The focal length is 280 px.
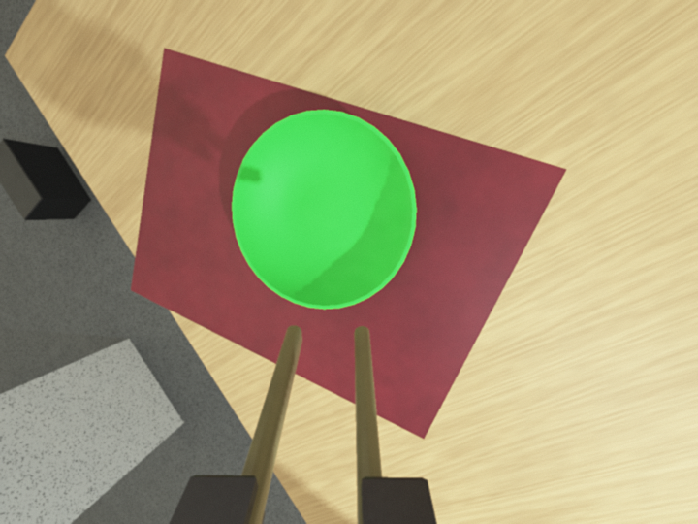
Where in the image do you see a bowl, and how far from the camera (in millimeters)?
(324, 209), 280 millimeters

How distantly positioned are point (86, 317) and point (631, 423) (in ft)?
7.557

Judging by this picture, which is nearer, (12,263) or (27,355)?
(12,263)

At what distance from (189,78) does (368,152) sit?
0.725 ft

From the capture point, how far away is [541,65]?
0.716 ft

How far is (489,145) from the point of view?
0.237 meters

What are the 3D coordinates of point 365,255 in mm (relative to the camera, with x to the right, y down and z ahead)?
(17, -6, 272)

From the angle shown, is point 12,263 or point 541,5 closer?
point 541,5

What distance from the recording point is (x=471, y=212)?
0.249 m

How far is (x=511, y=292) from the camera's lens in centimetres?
25.3

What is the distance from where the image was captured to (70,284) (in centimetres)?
163.1

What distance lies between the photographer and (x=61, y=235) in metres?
1.576

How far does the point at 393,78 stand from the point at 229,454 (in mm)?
1933

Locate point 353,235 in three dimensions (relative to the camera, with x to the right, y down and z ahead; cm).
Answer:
(0.4, -2.7, 27.7)

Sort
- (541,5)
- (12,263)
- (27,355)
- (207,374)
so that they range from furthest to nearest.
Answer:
1. (27,355)
2. (12,263)
3. (207,374)
4. (541,5)

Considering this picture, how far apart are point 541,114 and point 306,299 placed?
254mm

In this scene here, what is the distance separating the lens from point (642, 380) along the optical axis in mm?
239

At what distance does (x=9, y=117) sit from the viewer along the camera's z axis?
1517 mm
